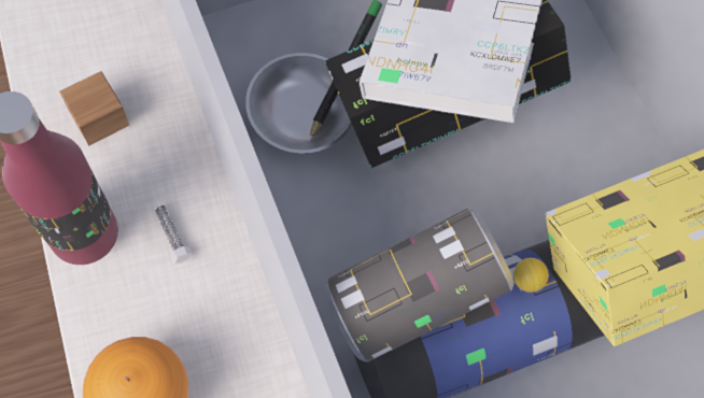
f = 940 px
Q1. Okay, how far behind the box at pixel (677,238) does point (239,101) sit?
A1. 0.220 metres

Q2. How far is the bowl at pixel (295,103) from me, looking through this camera?
A2. 0.861 metres

Q3. I need to know: is the bottle at pixel (52,182) over 0.5 metres from the camera? Reply YES or NO.
A3. YES

